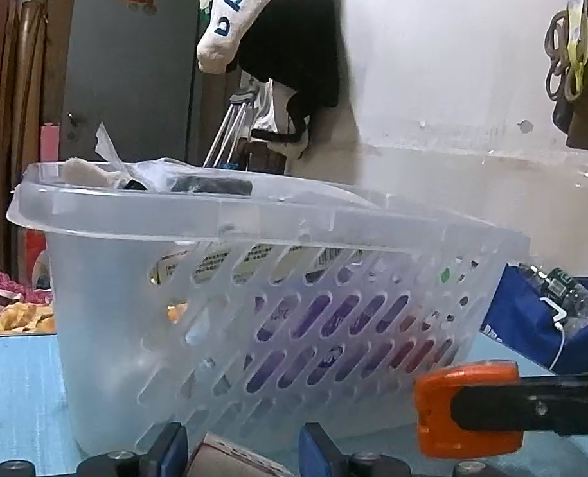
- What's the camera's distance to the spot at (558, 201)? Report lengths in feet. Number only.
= 2.8
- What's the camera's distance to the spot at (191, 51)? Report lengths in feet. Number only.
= 8.7
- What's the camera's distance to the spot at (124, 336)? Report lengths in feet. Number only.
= 0.6
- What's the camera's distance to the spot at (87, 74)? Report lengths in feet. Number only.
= 7.7
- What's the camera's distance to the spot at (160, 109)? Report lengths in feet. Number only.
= 8.6
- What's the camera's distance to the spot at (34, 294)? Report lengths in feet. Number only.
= 3.7
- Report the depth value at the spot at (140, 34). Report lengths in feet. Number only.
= 8.0
